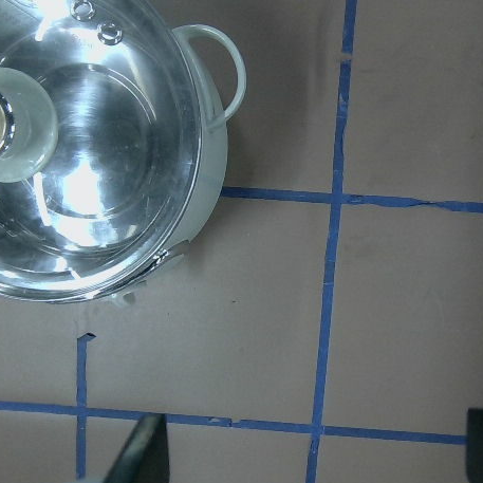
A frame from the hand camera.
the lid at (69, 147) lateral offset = Left by 18 cm.
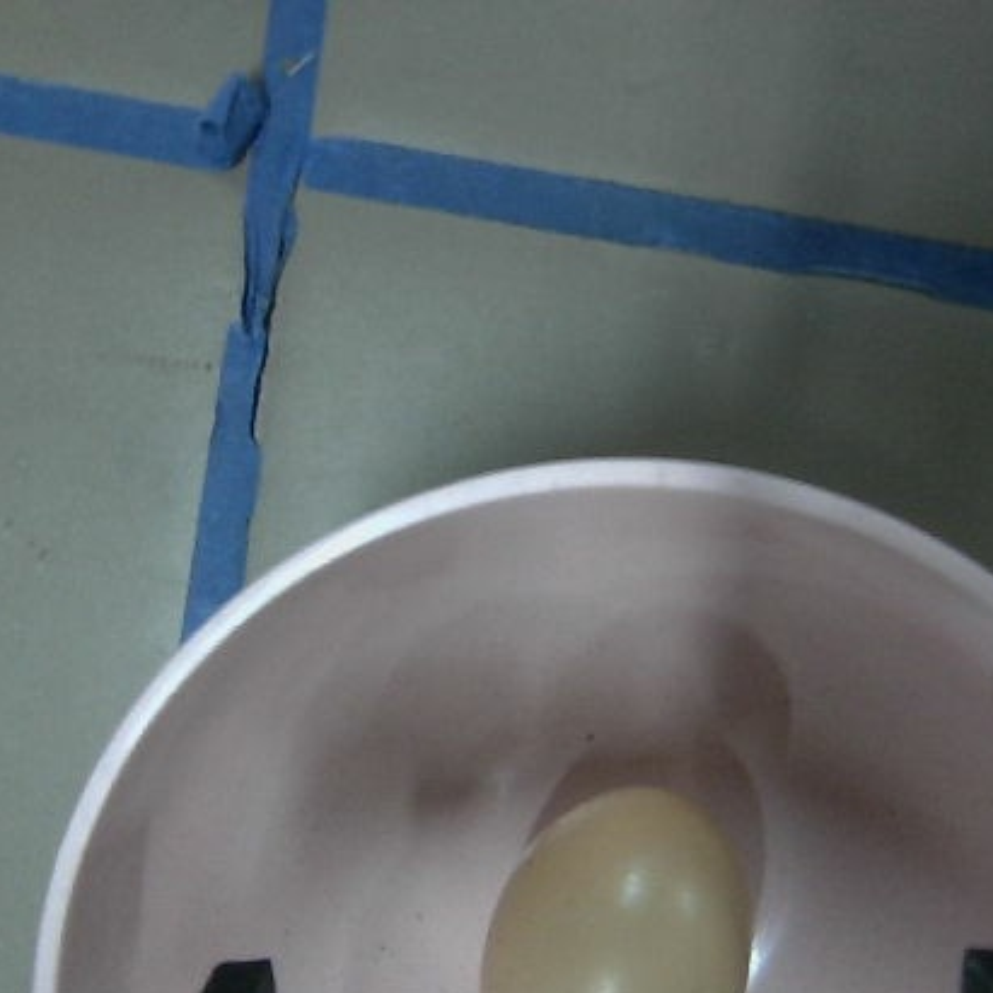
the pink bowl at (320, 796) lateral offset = Left by 5 cm.
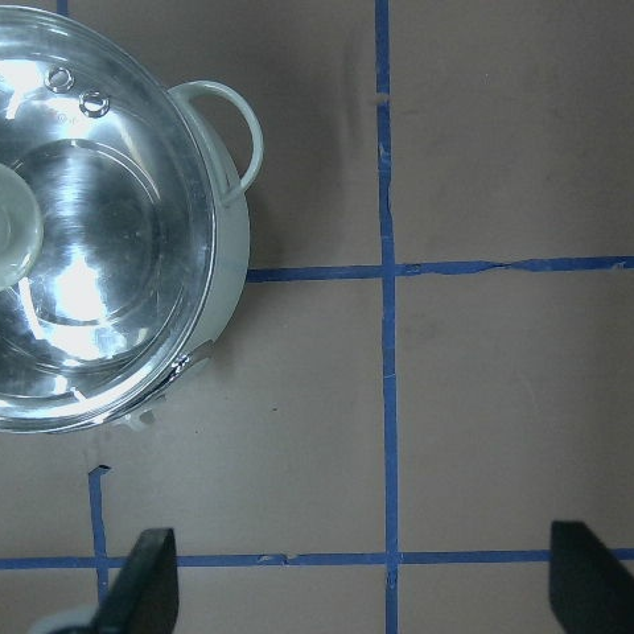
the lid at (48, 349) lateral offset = Left by 19 cm.
